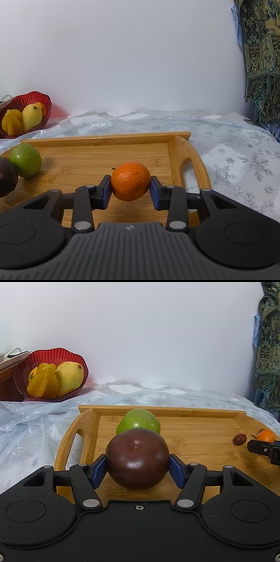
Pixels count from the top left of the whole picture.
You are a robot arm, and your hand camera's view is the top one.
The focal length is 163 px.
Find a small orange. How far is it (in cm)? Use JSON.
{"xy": [130, 184], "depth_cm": 12.3}
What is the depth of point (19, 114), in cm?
40.9
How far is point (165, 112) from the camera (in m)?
0.511
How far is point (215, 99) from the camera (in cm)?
53.0
